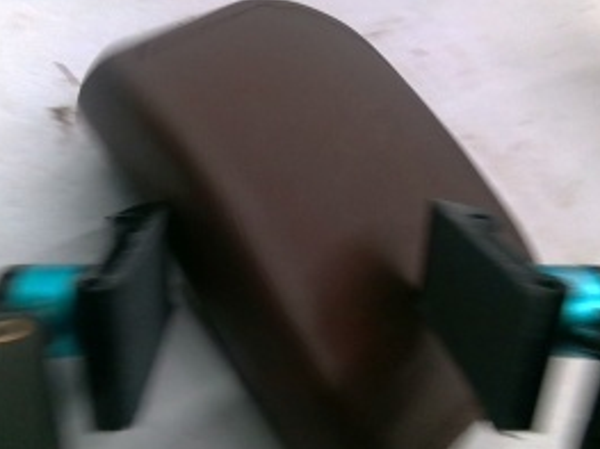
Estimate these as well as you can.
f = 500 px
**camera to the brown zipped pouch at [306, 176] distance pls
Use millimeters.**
97 millimetres

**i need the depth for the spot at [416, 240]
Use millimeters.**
108 millimetres

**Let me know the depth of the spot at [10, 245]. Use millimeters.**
96 millimetres

